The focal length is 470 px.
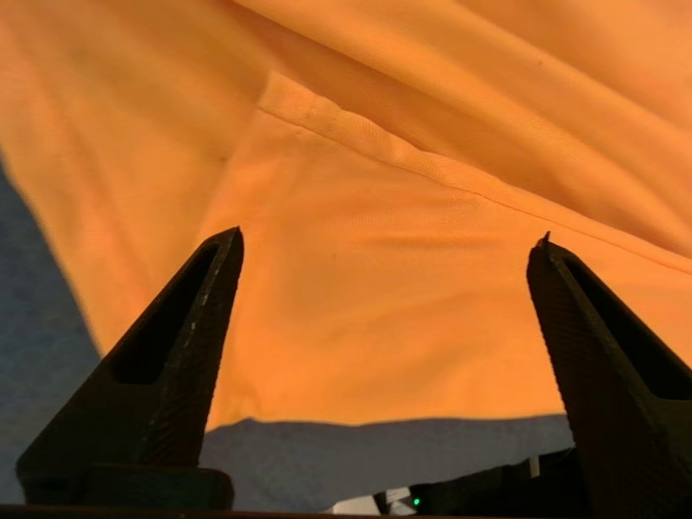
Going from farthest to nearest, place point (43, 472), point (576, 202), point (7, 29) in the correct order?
1. point (576, 202)
2. point (7, 29)
3. point (43, 472)

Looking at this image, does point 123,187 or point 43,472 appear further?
point 123,187

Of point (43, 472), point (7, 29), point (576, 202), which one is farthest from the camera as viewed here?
point (576, 202)

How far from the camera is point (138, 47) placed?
0.147 metres

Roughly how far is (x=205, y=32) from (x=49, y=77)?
4.9 cm

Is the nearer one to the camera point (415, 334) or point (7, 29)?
point (7, 29)

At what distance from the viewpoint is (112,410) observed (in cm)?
7.0

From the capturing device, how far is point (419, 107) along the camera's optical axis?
0.553 ft

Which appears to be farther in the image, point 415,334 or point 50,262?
point 415,334

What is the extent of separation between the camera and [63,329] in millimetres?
165

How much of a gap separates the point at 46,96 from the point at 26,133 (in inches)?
0.53

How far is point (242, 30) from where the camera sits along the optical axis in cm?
15.1

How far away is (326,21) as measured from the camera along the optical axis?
149 mm

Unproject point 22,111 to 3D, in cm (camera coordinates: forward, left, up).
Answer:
(14.4, 9.9, 4.5)

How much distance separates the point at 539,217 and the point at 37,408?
208mm

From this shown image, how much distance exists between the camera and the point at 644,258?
20.9 cm

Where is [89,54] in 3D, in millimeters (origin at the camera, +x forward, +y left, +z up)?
(144, 79, 63)

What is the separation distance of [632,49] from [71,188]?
7.94 inches

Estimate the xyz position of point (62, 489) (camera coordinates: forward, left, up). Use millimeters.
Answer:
(60, 37, -30)

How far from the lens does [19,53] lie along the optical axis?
0.457 feet

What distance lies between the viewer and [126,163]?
0.158 metres

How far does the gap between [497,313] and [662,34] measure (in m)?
0.123
